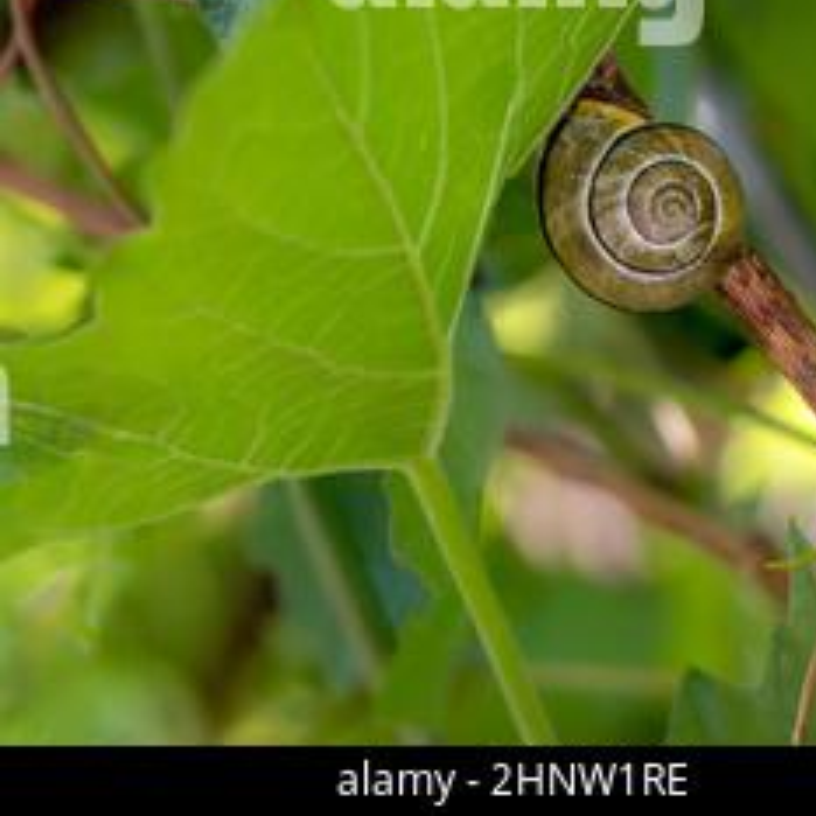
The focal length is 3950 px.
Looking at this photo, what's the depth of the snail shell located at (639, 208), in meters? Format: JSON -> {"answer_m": 0.36}
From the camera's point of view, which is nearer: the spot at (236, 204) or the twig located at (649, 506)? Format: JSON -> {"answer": "spot at (236, 204)"}
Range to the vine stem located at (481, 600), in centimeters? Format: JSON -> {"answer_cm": 37}
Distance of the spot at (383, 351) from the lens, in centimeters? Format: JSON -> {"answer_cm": 35}
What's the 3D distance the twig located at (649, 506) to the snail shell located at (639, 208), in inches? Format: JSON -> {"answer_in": 8}
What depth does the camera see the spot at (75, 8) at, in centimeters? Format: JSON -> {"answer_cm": 56}
